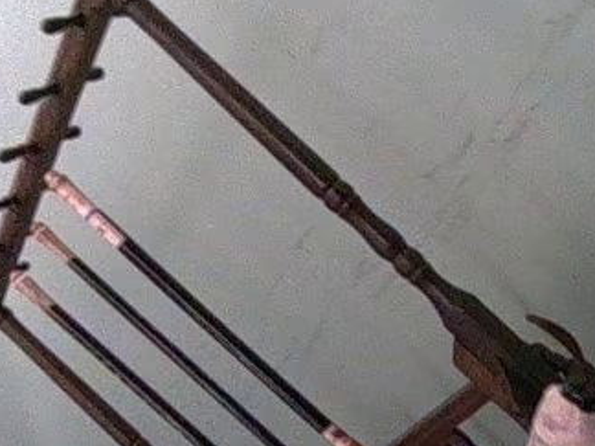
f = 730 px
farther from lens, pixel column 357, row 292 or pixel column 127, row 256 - pixel column 357, row 292
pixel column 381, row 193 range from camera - 43.0 centimeters
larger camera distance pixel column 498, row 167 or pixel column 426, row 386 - pixel column 426, row 386
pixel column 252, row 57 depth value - 43.4 centimeters
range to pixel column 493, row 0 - 34.6 centimeters
